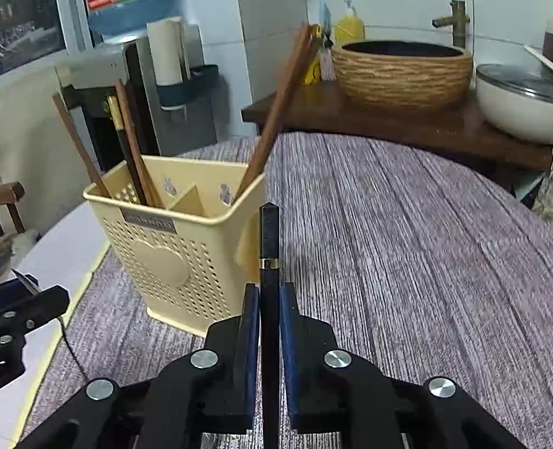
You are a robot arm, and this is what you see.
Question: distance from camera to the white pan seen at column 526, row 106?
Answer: ~505 mm

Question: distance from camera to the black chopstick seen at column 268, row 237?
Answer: ~124 mm

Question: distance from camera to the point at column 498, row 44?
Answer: ~785 mm

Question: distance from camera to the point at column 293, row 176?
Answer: ~544 mm

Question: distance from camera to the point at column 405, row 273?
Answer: ~352 mm

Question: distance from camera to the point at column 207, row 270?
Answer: ~236 mm

